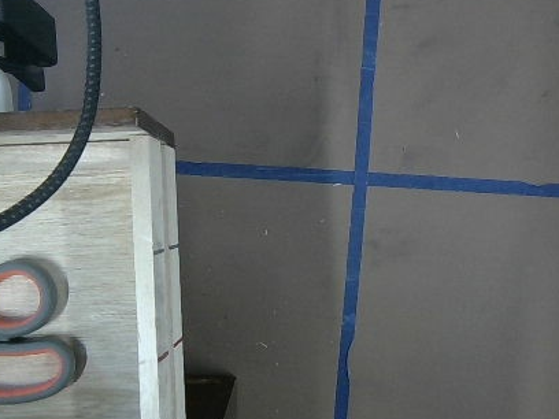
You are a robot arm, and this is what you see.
the point at <410, 281> further from lens than the point at <103, 147>

yep

